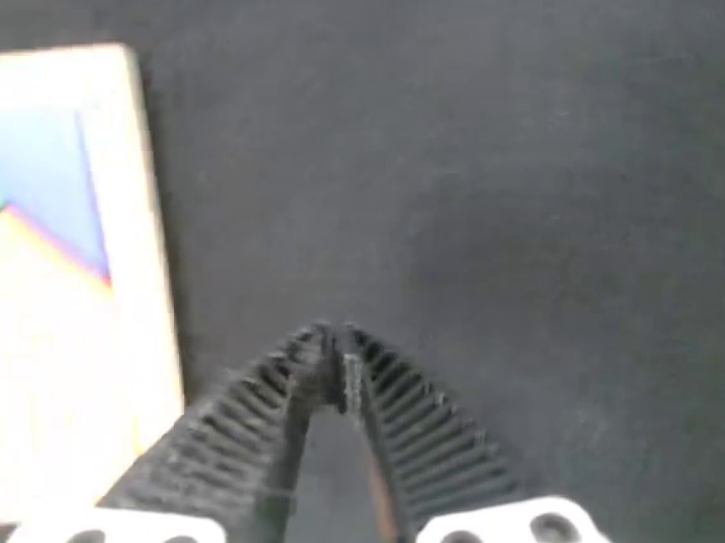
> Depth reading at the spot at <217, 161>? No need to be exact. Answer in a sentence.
Looking through the camera, the spot at <217, 161> is about 150 millimetres away.
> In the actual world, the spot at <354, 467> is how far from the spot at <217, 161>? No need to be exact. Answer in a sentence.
The direct distance between the spot at <354, 467> and the spot at <217, 161> works out to 90 millimetres.
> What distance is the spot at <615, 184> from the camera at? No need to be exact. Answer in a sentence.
From the look of it, the spot at <615, 184> is 149 millimetres from the camera.
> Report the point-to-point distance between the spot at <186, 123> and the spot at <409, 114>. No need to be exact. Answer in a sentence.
The straight-line distance between the spot at <186, 123> and the spot at <409, 114> is 58 millimetres.
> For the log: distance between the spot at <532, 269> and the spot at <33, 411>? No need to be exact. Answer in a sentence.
The distance separating the spot at <532, 269> and the spot at <33, 411> is roughly 136 millimetres.
